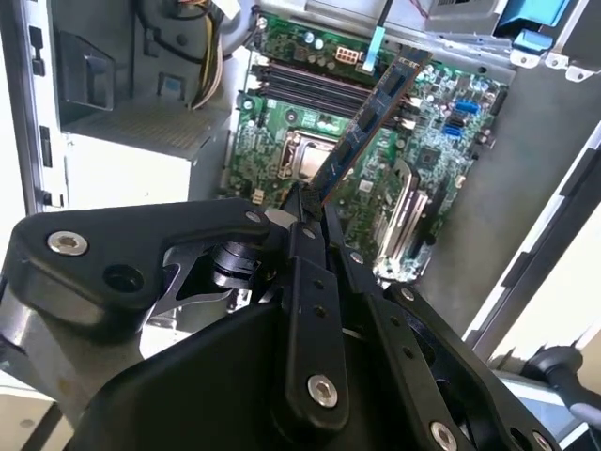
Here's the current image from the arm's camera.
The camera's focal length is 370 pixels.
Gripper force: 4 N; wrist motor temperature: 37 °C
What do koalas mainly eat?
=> Eucalyptus leaves
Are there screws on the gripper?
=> Yes, several silver ones.
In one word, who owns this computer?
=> Unknown
Is the stick located at (370, 121) nearer than 29 centimeters to the camera or not?
=> Yes
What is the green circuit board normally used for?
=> It connects a computer's parts so they can work together.
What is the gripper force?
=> The gripper force is 4 N.
